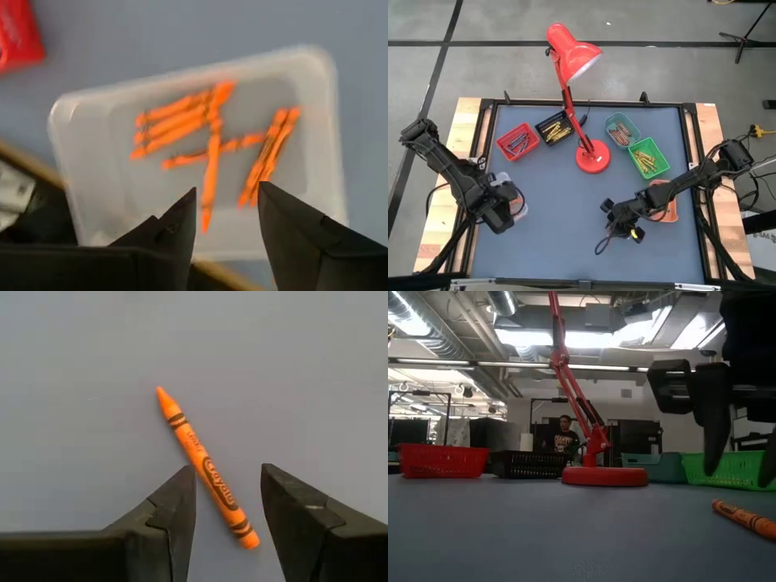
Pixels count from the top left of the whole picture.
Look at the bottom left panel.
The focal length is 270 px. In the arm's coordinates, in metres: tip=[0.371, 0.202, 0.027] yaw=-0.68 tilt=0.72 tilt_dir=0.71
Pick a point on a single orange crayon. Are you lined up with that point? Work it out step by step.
Single orange crayon: at (206, 468)
Spot straight below the gripper: (218, 488)
Gap right in the picture ≈ -0.005 m
Gap up in the picture ≈ 0.010 m
Picture right, in the arm's axes = (cos(yaw), sin(yaw)) = (cos(-0.68), sin(-0.68)) = (0.778, -0.629)
Picture up, in the arm's axes = (-sin(yaw), cos(yaw)) = (0.629, 0.778)
Move = gap right * picture right + gap up * picture up = -0.005 * (0.778, -0.629) + 0.010 * (0.629, 0.778) = (0.002, 0.011) m
Goal = tip + move = (0.371, 0.202) + (0.002, 0.011) = (0.373, 0.213) m
Distance to move = sqrt(0.002^2 + 0.011^2) = 0.011 m
Lined up (within 0.02 m)? 0.011 < 0.02, so yes
